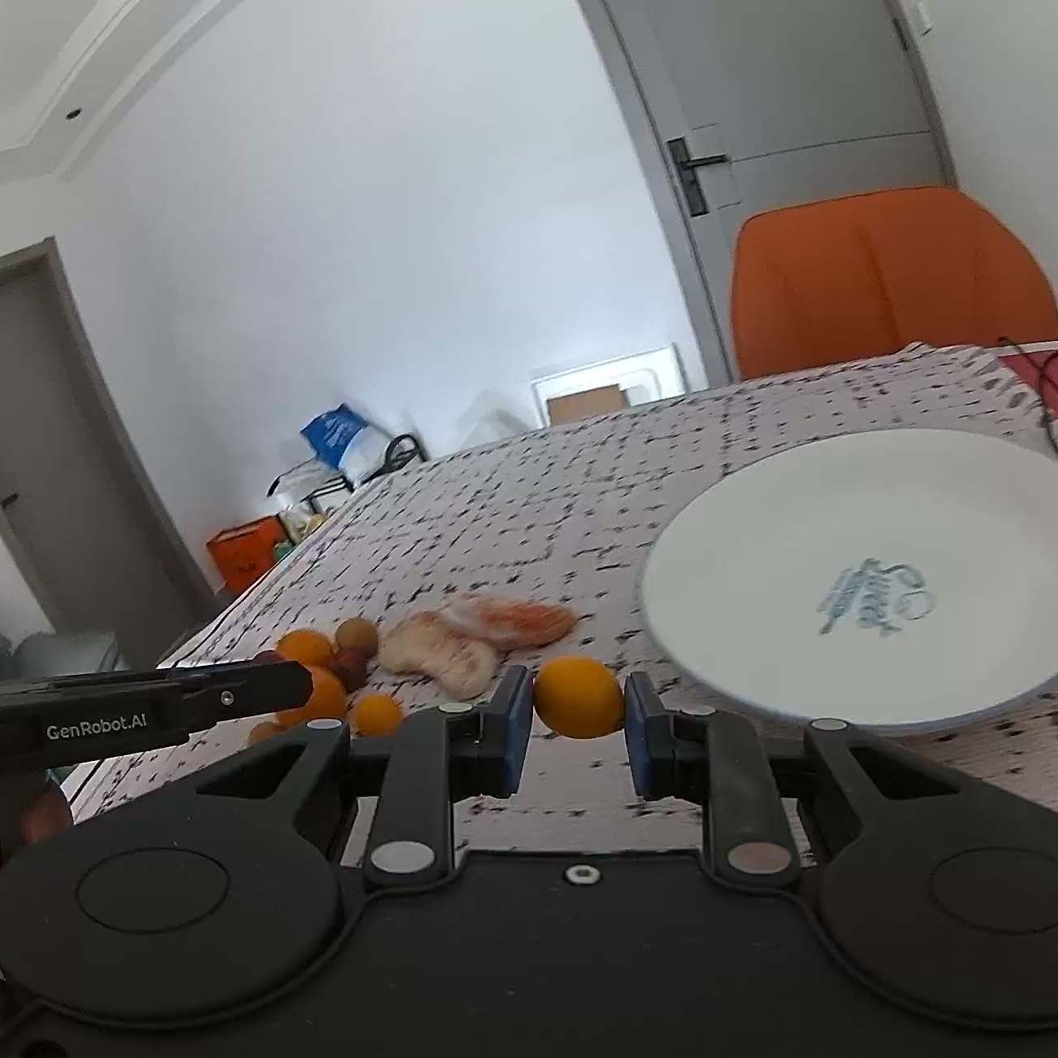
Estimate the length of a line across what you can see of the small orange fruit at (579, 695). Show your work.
Physical size: about 1.8 cm
Edges: (579, 657), (579, 737)
Size in pixels = 737 - 657 = 80 px
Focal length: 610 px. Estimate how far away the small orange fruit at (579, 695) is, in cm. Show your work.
Depth = focal length * physical size / size in pixels = 610 * 1.8 / 80 = 13.7 cm
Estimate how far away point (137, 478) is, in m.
2.192
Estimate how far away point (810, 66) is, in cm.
119.2
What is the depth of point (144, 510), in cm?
225.0
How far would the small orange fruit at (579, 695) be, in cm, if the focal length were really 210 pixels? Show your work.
Depth = focal length * physical size / size in pixels = 210 * 1.8 / 80 = 4.7 cm
